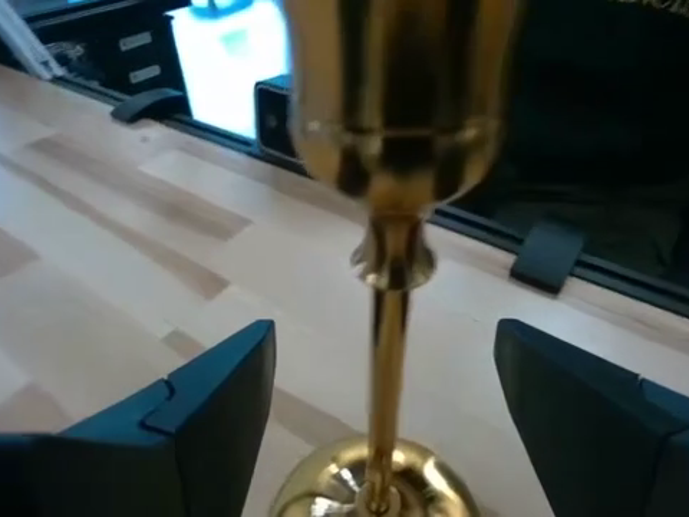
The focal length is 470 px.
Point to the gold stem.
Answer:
[385, 365]

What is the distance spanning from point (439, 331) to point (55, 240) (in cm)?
22.5

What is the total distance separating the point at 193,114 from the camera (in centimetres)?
40.2

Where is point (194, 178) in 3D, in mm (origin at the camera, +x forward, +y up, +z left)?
(318, 54, 102)

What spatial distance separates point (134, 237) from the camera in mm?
271

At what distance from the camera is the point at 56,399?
190 millimetres

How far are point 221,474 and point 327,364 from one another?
0.13m

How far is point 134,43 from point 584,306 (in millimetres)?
664

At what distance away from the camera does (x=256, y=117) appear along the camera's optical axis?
1.014 feet

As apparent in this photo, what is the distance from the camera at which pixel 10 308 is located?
23.0cm

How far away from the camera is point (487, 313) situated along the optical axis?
0.22 metres

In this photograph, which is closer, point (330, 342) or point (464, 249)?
point (330, 342)

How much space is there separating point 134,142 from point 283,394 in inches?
10.39

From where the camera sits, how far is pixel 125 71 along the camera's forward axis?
2.107ft

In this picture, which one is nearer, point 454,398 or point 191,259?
point 454,398

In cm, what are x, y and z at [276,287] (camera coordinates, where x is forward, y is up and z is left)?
(23.8, -1.5, 3.5)

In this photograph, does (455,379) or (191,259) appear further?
(191,259)

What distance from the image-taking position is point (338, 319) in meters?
0.22
